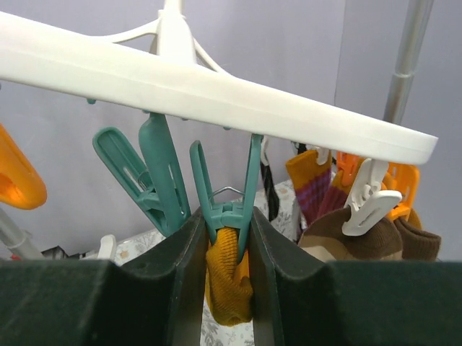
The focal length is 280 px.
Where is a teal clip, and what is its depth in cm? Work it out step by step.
Location: (228, 214)
Endpoints: (198, 193), (254, 198)
Size in pixels = sqrt((254 - 198)^2 + (198 - 193)^2) = 56 px
Physical size ≈ 2.5 cm
Depth = focal length * physical size / size in pixels = 280 * 2.5 / 56 = 12.5 cm
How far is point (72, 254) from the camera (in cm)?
68.1
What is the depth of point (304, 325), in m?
0.044
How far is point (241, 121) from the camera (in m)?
0.104
